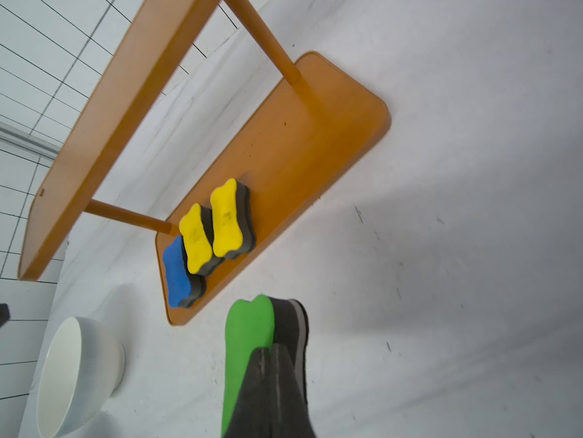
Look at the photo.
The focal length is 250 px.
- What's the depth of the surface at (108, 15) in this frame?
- It's roughly 377 mm from the lens.
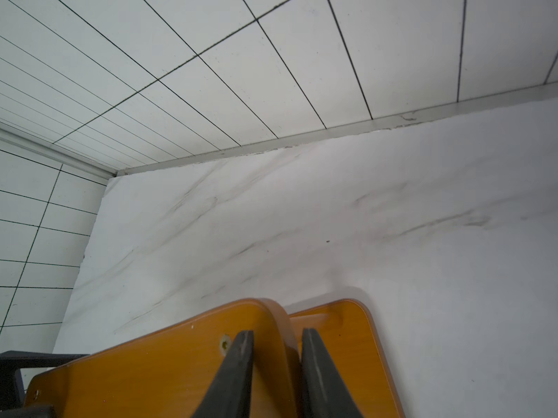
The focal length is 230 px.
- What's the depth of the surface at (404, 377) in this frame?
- It's roughly 182 mm from the lens.
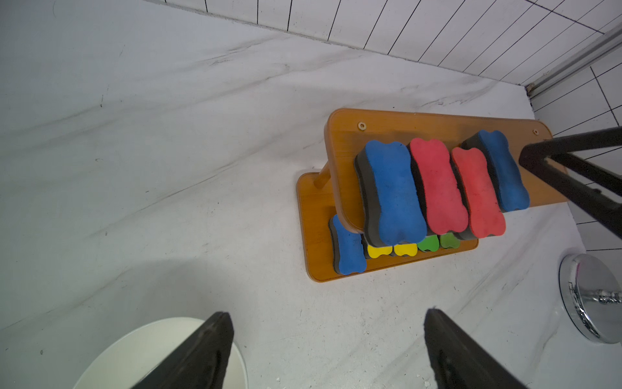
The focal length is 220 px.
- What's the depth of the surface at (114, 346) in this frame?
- It's roughly 159 mm from the lens.
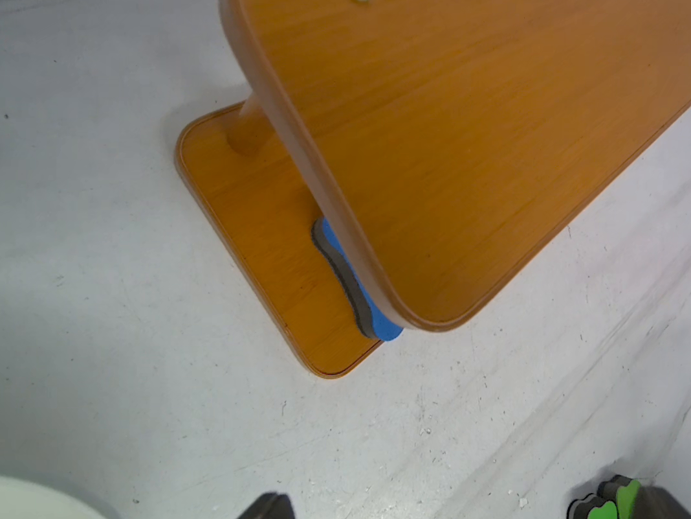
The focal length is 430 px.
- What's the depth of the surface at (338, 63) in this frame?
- It's roughly 102 mm from the lens.
